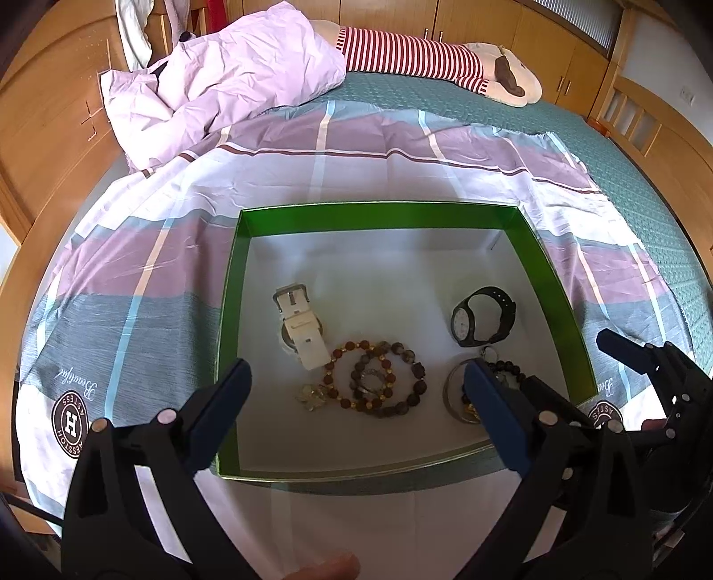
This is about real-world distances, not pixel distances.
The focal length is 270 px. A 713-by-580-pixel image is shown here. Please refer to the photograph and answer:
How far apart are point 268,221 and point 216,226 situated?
11.5cm

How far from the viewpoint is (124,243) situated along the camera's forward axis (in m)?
0.277

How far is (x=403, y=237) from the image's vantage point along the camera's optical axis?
0.270 meters

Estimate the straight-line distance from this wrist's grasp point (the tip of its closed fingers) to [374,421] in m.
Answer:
0.103

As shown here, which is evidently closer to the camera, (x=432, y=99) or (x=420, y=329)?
(x=420, y=329)

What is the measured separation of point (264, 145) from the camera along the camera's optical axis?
0.400 metres

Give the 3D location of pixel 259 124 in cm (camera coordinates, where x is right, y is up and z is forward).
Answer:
(-17.7, 29.2, 41.9)

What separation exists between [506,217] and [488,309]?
102 mm

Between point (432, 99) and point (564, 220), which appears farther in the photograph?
point (432, 99)

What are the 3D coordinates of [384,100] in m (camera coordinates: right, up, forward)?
(0.068, 0.451, 0.560)

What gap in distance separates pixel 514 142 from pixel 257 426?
0.694m

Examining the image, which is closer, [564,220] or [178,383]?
[178,383]

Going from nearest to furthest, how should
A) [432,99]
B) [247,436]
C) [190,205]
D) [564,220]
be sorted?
1. [247,436]
2. [190,205]
3. [564,220]
4. [432,99]

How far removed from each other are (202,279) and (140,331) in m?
0.093

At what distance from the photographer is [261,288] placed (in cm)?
25.7

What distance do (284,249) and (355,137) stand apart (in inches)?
11.25

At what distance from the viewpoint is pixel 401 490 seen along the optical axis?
169 millimetres

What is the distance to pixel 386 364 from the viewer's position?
0.223 metres

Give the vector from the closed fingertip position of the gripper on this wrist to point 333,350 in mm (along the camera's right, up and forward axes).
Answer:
(-19, -21, 97)

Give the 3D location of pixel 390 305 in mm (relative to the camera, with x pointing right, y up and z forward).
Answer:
(32, -20, 257)

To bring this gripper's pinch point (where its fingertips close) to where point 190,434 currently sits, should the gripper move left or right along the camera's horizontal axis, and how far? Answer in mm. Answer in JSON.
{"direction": "left", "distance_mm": 46}

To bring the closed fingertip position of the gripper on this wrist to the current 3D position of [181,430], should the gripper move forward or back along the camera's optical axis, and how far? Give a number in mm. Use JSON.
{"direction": "back", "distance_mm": 72}

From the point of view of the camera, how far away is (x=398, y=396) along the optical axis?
0.212 meters

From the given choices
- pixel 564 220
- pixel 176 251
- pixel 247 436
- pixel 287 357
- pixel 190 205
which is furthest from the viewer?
pixel 564 220

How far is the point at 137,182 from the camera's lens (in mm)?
311

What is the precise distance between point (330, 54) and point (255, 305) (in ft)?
1.982

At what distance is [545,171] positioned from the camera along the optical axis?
44.5cm
